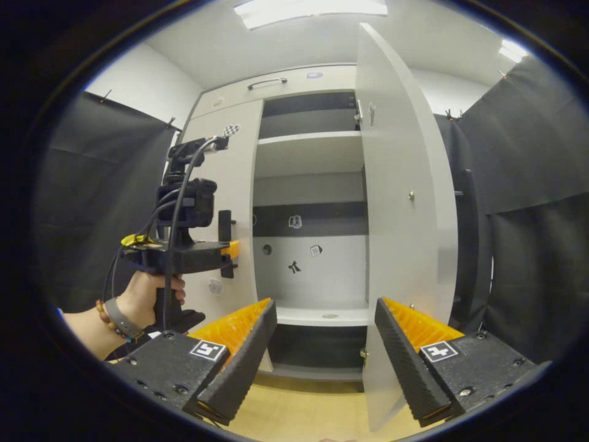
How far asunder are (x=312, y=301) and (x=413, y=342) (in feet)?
2.058

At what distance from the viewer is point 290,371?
469 mm

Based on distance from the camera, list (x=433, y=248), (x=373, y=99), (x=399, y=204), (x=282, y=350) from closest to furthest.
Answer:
1. (x=433, y=248)
2. (x=399, y=204)
3. (x=373, y=99)
4. (x=282, y=350)

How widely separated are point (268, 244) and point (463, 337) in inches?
27.37

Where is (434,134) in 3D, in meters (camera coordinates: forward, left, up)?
(0.092, -0.088, 0.066)

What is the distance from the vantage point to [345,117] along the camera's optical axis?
0.499 m

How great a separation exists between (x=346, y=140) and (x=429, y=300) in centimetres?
39.3

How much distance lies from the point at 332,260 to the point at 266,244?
0.823 ft

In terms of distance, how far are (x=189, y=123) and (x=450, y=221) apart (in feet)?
2.195

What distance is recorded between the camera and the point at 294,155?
19.44 inches

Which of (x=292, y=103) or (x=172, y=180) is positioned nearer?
(x=172, y=180)

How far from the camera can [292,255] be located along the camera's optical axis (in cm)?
69.6

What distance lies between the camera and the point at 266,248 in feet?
2.375

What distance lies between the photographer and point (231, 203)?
40.1 cm

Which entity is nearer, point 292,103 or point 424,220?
point 424,220

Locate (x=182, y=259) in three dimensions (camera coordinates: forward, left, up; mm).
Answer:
(192, 128, -48)

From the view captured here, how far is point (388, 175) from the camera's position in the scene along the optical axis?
0.628 feet

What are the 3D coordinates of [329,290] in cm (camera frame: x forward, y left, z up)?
(64.9, -11.7, -28.1)

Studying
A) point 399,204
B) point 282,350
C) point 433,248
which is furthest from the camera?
point 282,350

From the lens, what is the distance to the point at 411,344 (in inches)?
2.68

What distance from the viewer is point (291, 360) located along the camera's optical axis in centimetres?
49.3

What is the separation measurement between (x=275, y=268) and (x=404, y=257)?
0.611 m

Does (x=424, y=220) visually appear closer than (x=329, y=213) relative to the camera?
Yes
